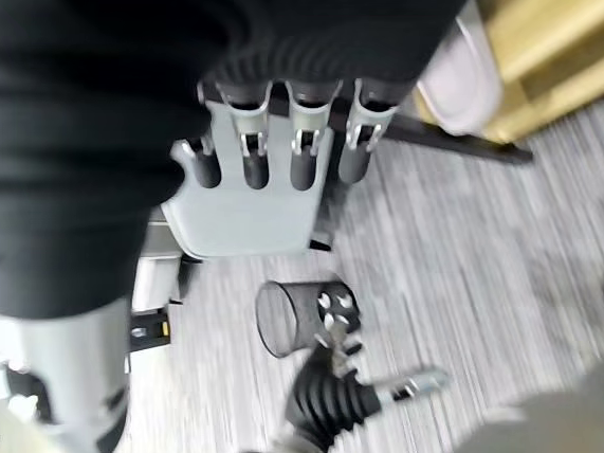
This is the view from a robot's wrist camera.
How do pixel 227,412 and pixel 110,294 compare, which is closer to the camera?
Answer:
Pixel 110,294
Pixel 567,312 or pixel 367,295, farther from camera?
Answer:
Pixel 367,295
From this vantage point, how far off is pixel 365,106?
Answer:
5 in
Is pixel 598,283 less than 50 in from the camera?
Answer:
Yes
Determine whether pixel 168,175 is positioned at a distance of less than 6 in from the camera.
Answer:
Yes
